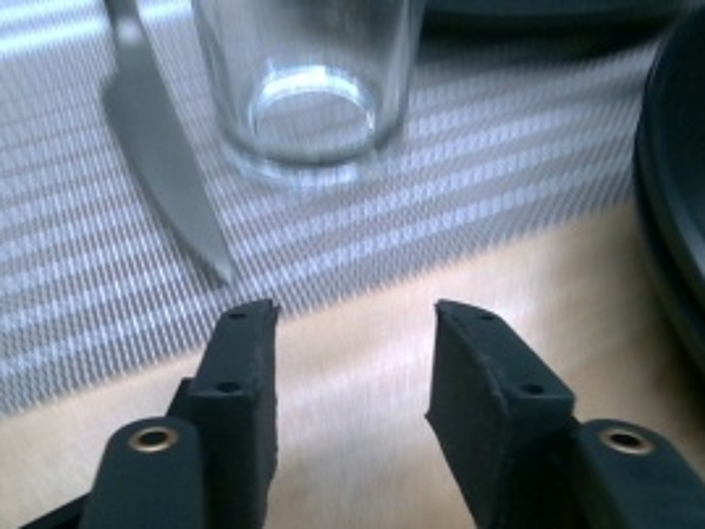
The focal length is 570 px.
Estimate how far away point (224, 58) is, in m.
0.14
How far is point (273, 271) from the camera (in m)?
0.15
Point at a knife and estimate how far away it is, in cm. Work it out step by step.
Pixel: (158, 145)
Endpoints: (126, 158), (185, 136)
Size in the image = sqrt((185 - 126)^2 + (158 - 136)^2) = 63 px
Real size: about 1.9 cm
Depth = focal length * real size / size in the image = 570 * 1.9 / 63 = 17.2 cm
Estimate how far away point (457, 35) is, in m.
0.21
